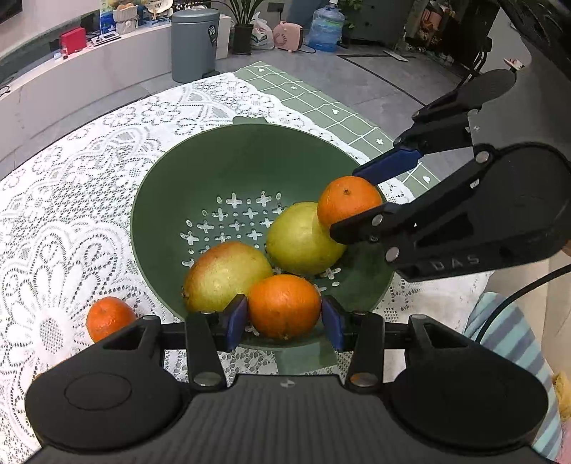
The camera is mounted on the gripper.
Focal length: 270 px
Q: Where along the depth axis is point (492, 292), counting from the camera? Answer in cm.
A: About 26.6 centimeters
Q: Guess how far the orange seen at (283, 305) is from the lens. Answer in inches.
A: About 5.3 inches
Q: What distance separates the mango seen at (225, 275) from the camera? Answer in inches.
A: About 6.9 inches
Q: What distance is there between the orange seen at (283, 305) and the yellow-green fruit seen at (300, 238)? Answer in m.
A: About 0.081 meters
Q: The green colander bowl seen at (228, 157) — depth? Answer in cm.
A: About 23.8 centimeters
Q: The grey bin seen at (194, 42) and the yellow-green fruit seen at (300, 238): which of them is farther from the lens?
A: The grey bin
